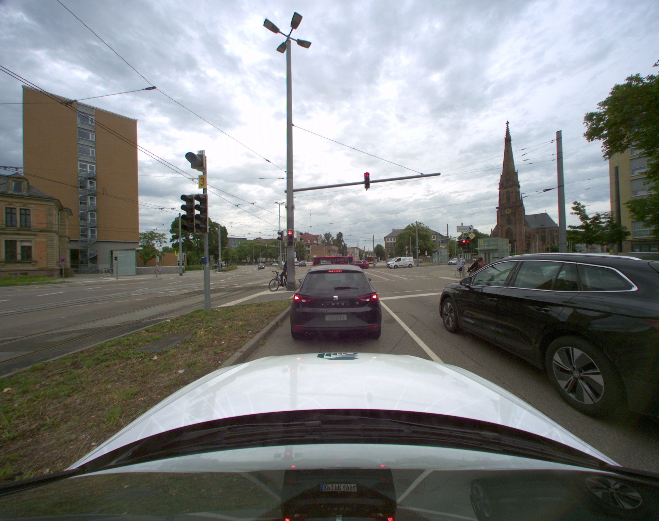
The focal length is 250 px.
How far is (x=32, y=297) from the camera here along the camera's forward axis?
13904 mm

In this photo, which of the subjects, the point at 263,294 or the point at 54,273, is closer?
the point at 263,294

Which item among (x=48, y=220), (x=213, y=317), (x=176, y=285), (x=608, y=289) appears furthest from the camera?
(x=48, y=220)

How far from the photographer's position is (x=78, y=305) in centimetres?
1072

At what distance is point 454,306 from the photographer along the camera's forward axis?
16.5ft

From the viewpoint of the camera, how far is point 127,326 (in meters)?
6.47

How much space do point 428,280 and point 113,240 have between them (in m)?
72.0

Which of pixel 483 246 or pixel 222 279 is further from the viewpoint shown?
pixel 483 246

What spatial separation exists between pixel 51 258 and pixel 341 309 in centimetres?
4831

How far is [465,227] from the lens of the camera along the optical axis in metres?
19.8

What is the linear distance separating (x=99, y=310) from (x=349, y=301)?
10006 millimetres

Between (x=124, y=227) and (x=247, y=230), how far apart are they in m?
51.8

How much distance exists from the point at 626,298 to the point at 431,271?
3098 centimetres

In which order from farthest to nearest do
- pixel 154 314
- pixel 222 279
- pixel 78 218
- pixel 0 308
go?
1. pixel 78 218
2. pixel 222 279
3. pixel 0 308
4. pixel 154 314

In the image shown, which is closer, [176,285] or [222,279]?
[176,285]

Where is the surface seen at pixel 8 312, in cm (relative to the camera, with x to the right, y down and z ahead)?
(-1233, 200, 933)

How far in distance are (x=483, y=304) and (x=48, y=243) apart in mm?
50450

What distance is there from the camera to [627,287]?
87.5 inches

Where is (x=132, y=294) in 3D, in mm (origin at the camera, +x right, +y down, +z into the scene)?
(-11757, 2035, 14346)

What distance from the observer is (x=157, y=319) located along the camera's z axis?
7.04 m

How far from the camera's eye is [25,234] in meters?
31.9

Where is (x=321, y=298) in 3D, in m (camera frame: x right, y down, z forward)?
(-0.21, 0.66, 4.21)

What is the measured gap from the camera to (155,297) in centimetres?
1204
